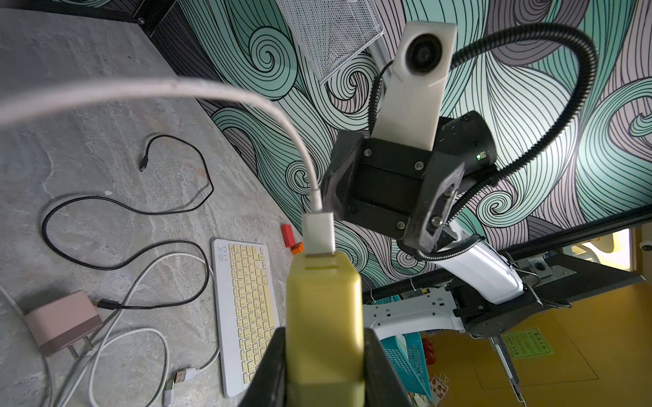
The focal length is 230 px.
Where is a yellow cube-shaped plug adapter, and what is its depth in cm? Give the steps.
Pixel: (324, 331)
Opposite edges: (285, 330), (363, 329)
Size in the image = √((363 − 285)² + (330 − 329)²) = 78 px
True size ≈ 2.5 cm
Distance = focal length × true size ÷ size in the image = 230 × 2.5 ÷ 78 = 7.4 cm
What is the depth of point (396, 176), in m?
0.189
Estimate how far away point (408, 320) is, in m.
0.467
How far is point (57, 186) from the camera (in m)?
0.287
